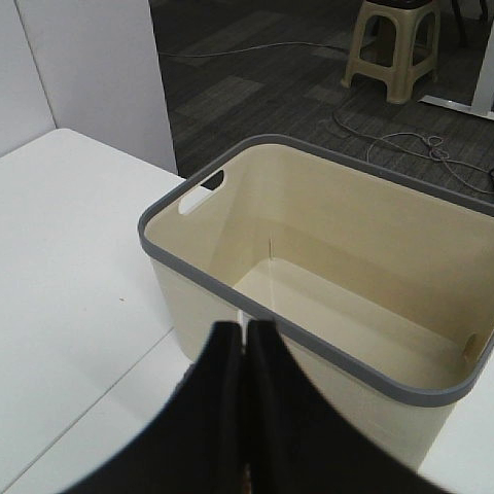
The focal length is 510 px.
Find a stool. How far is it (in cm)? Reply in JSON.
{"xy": [396, 46], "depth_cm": 254.3}
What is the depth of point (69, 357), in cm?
68.0
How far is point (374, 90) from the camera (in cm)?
279.1
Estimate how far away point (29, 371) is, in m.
0.668
